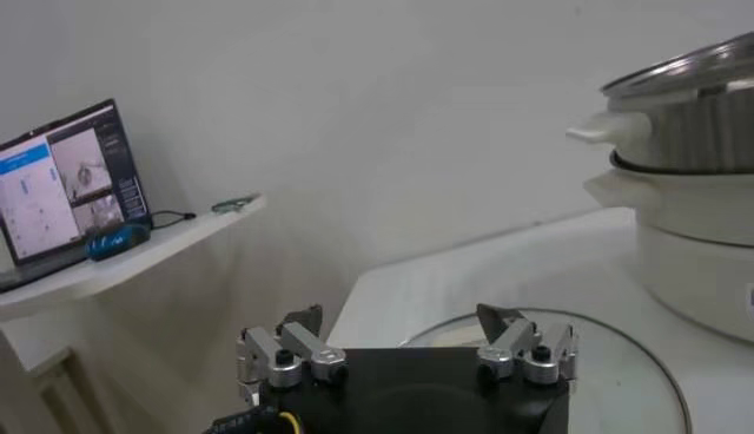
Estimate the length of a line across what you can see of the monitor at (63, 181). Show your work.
Actual size: about 24.0 cm
Endpoints: (46, 125), (82, 240)
Size in the image = sqrt((82 - 46)^2 + (240 - 125)^2) = 121 px
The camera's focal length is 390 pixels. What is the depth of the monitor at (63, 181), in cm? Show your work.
Depth = focal length * actual size / size in the image = 390 * 24.0 / 121 = 77.4 cm
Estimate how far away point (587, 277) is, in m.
0.479
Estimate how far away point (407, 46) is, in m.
0.659
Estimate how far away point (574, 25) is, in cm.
60.3
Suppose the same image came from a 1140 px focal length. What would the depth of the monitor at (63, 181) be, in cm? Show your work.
Depth = focal length * actual size / size in the image = 1140 * 24.0 / 121 = 226.1 cm
